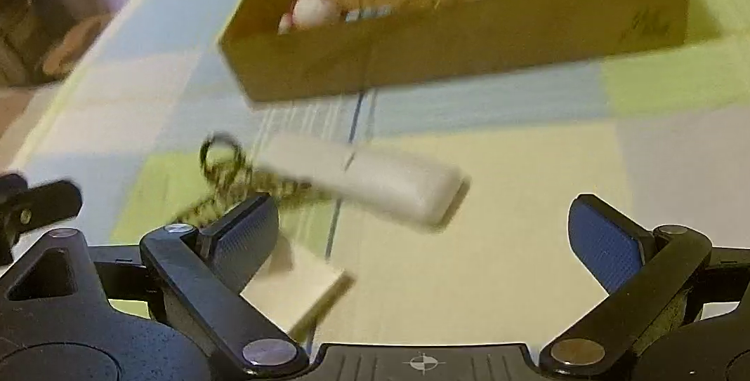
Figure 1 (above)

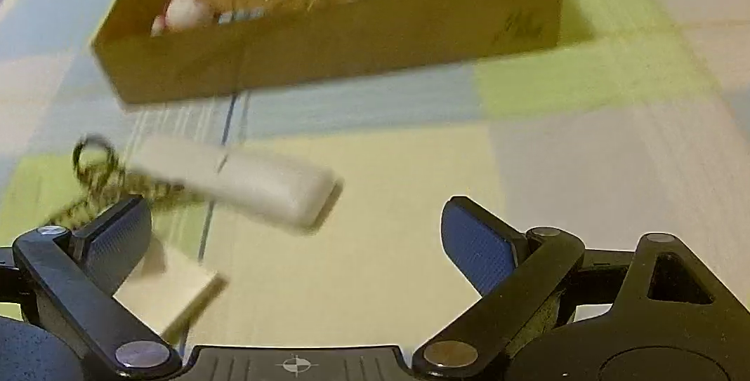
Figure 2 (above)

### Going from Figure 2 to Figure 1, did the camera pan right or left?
Left.

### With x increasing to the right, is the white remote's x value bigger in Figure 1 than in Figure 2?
Yes.

